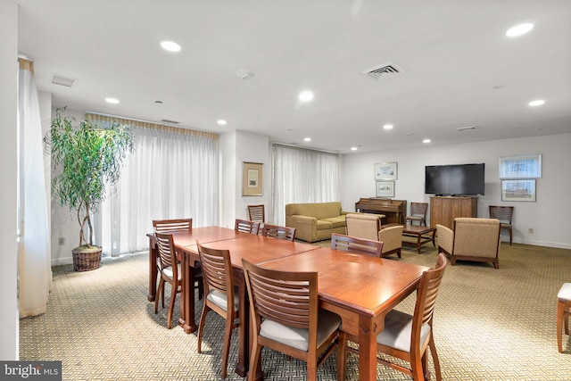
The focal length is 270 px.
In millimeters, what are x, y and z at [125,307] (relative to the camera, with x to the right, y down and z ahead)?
(-1755, 1281, 2967)

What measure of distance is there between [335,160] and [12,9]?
27.7ft

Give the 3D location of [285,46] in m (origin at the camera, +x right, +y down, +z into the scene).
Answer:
(0.00, -1.22, 2.29)

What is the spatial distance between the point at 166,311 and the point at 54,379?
1137mm

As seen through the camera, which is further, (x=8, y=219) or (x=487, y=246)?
(x=487, y=246)

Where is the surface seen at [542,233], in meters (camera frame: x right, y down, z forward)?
(5.82, 0.97, 6.12)

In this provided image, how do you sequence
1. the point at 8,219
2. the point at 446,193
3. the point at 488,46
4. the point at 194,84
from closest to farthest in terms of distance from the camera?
the point at 8,219, the point at 488,46, the point at 194,84, the point at 446,193

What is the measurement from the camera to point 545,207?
607 centimetres

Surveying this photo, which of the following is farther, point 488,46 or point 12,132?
point 488,46

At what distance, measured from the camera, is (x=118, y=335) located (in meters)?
2.41

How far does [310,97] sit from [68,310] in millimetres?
3715

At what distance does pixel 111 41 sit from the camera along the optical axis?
223cm

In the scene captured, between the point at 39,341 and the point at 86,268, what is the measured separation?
205 centimetres

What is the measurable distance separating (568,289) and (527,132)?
4.86m

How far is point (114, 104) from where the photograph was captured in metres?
4.02

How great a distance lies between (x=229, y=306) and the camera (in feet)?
6.20

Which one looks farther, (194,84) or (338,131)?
(338,131)

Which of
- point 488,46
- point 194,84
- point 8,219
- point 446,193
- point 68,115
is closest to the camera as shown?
point 8,219

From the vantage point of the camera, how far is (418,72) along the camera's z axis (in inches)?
109

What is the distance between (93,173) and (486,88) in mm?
5348

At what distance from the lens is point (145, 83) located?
314 cm

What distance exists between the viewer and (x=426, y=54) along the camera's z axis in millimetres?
2410

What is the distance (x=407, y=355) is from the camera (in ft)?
4.93
